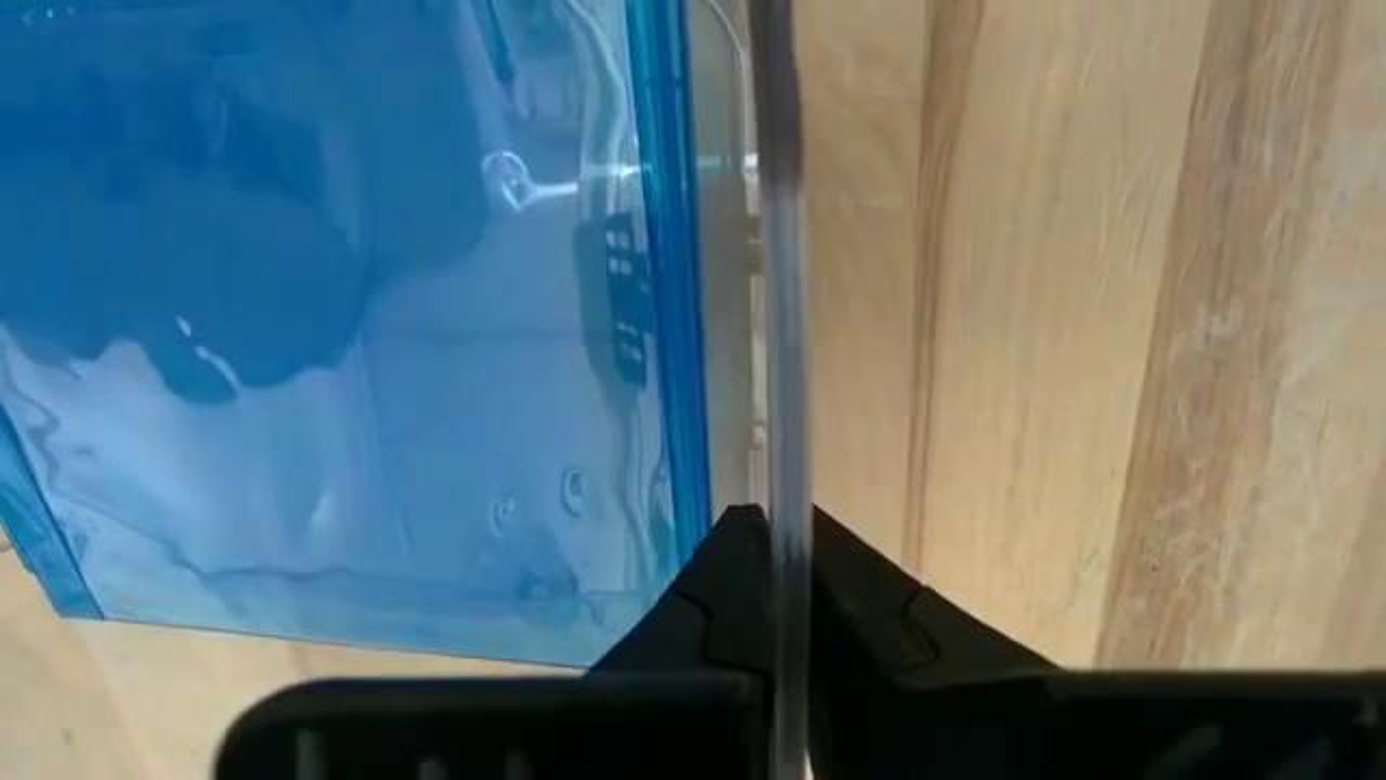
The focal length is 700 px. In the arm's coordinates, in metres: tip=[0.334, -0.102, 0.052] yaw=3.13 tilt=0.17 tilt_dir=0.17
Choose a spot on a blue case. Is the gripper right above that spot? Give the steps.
Blue case: at (354, 434)
Going straight down, the gripper lands at: (785, 393)
Gap right in the image ~ -0.113 m
Gap up in the image ~ -0.018 m
Image right, in the arm's axes = (cos(yaw), sin(yaw)) = (cos(3.13), sin(3.13)) = (-1.000, 0.012)
Image up, in the arm's axes = (-sin(yaw), cos(yaw)) = (-0.012, -1.000)
Move = gap right * image right + gap up * image up = -0.113 * (-1.000, 0.012) + (-0.018) * (-0.012, -1.000) = (0.113, 0.017) m
Target = tip + move = (0.334, -0.102) + (0.113, 0.017) = (0.447, -0.085) m
Distance to move = sqrt(0.113**2 + 0.017**2) = 0.114 m
Lined up (within 0.02 m)? 0.114 >= 0.02, so no
